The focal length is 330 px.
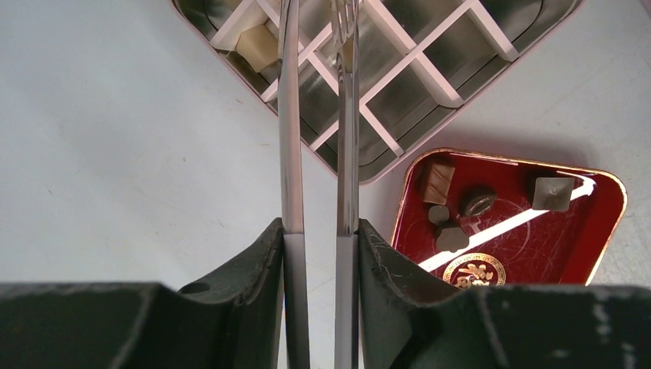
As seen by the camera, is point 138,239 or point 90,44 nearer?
point 90,44

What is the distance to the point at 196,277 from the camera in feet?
1.11

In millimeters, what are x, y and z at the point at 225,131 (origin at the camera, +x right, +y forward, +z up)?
(-88, 283, 46)

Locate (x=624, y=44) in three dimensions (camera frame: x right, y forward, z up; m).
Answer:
(0.207, 0.229, 0.098)

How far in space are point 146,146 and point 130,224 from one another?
0.09 m

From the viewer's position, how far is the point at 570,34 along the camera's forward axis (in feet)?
0.76

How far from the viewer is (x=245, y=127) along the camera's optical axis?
0.28 m

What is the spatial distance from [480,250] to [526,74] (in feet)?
0.49

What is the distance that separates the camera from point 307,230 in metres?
0.31

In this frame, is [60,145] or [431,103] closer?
[431,103]

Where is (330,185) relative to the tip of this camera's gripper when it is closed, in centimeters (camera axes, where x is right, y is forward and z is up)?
(0.5, 13.9, 1.7)

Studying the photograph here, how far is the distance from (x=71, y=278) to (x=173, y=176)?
0.616 feet

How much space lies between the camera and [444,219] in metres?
0.28

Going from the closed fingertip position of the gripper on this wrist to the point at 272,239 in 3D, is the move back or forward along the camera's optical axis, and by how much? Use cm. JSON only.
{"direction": "back", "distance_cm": 3.5}

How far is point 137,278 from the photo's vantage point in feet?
1.14

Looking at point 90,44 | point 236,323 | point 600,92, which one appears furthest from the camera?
point 90,44

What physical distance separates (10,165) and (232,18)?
0.29 m

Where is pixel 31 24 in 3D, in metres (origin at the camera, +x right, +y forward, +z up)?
(-0.245, 0.270, 0.132)

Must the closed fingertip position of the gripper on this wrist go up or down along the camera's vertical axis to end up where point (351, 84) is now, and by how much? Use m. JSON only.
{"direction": "up", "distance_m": 0.058}

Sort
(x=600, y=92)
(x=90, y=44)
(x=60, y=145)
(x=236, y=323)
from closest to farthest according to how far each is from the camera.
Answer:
(x=236, y=323), (x=600, y=92), (x=90, y=44), (x=60, y=145)

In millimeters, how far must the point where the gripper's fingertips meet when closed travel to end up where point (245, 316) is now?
83

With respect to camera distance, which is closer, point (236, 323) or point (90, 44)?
point (236, 323)

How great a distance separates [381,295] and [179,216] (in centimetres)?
27.9

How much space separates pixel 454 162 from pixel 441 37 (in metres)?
0.10

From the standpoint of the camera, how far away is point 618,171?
0.26 metres

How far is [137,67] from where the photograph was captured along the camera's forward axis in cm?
27.3

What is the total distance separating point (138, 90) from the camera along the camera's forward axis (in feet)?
0.92
